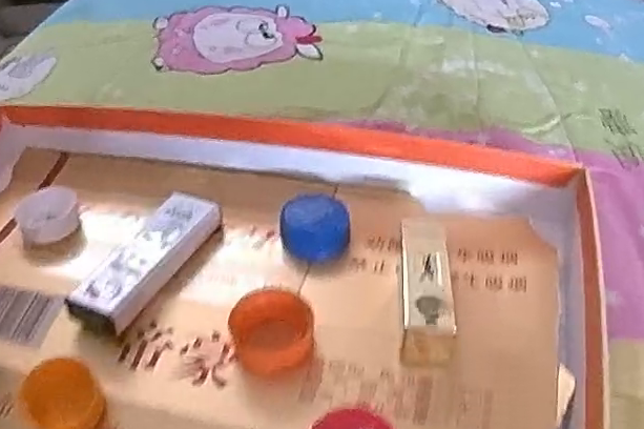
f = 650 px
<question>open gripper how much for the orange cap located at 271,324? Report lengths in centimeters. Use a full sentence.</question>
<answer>The orange cap located at 271,324 measures 2.9 centimeters across.</answer>
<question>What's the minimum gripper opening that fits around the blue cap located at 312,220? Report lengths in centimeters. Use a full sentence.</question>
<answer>From the image, the width of the blue cap located at 312,220 is estimated at 2.9 centimeters.</answer>
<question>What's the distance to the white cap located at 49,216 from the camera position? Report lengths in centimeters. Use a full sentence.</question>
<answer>In camera coordinates, the white cap located at 49,216 has a depth of 28.4 centimeters.</answer>
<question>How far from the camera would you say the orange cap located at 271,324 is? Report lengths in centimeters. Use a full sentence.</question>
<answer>The camera is separated from the orange cap located at 271,324 by 23.1 centimeters.</answer>
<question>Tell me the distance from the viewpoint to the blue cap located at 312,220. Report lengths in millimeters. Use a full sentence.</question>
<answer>In camera coordinates, the blue cap located at 312,220 has a depth of 264 millimeters.</answer>
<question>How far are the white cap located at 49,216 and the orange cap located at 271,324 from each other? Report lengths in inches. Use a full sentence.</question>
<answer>The 3D distance between the white cap located at 49,216 and the orange cap located at 271,324 comes to 4.8 inches.</answer>
